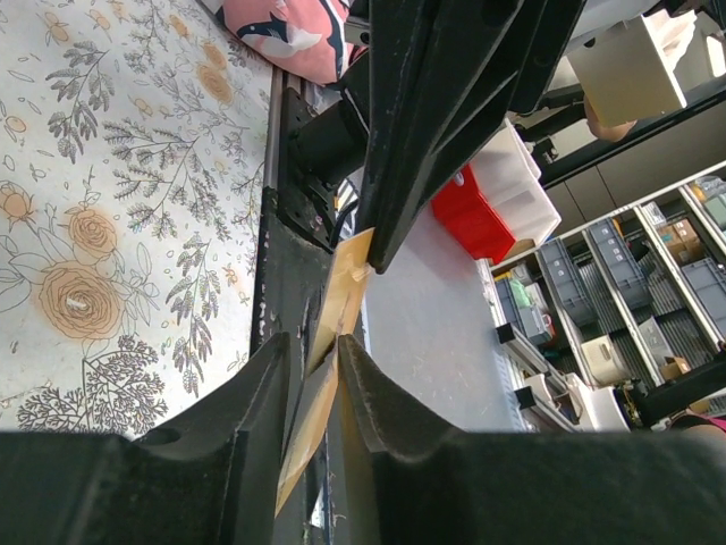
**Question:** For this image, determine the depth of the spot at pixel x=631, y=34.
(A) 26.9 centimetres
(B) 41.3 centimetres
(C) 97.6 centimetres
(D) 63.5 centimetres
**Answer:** C

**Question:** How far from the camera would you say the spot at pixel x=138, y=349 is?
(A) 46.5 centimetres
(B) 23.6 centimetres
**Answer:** B

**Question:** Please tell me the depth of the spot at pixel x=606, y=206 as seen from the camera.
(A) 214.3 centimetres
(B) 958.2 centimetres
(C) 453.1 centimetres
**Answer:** C

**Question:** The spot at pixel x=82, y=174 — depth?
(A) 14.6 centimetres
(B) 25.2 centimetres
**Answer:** B

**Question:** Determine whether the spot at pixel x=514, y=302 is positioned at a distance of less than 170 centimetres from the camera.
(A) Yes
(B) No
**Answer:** B

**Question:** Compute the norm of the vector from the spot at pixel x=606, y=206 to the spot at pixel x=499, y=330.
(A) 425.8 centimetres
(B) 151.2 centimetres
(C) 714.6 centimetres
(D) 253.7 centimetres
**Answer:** A

